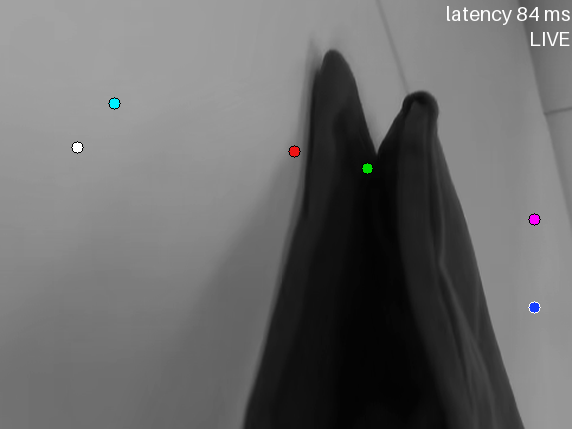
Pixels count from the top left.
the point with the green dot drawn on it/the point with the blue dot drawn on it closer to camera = The point with the green dot drawn on it
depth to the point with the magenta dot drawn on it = 70.5 centimetres
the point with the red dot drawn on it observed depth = 22.6 centimetres
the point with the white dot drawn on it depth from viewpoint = 13.6 centimetres
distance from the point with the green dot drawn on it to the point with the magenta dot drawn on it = 49.2 centimetres
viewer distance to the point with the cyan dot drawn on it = 14.8 centimetres
